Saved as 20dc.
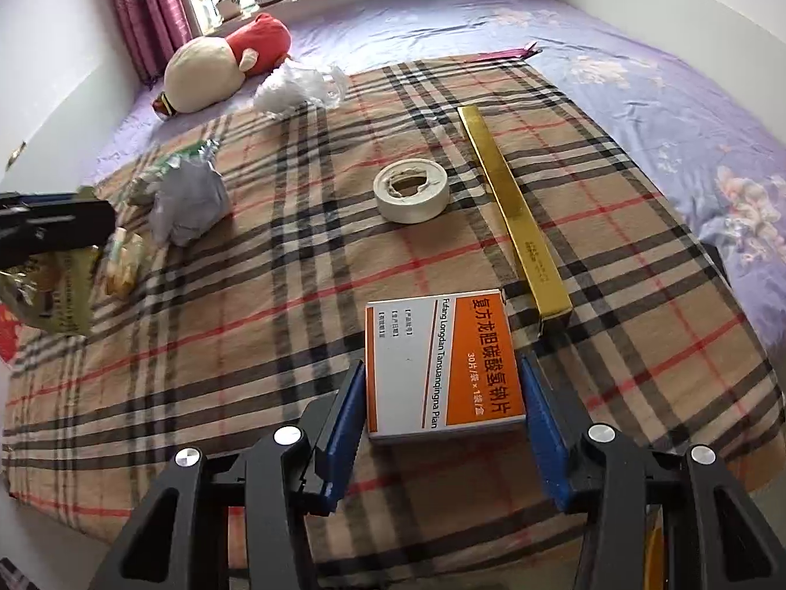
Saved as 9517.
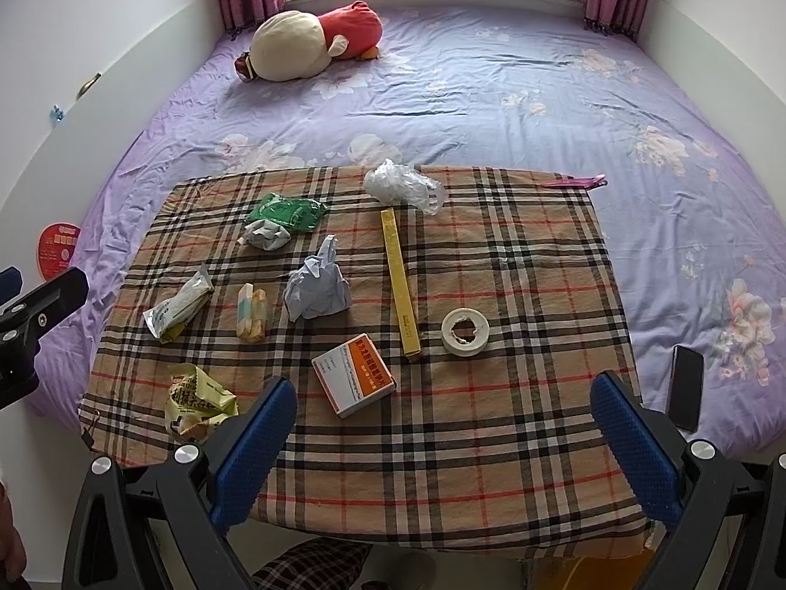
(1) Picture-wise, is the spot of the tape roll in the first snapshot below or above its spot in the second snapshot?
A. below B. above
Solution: B
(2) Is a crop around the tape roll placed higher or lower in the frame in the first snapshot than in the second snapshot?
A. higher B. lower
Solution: A
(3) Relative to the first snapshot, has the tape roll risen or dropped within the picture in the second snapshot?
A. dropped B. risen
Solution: A
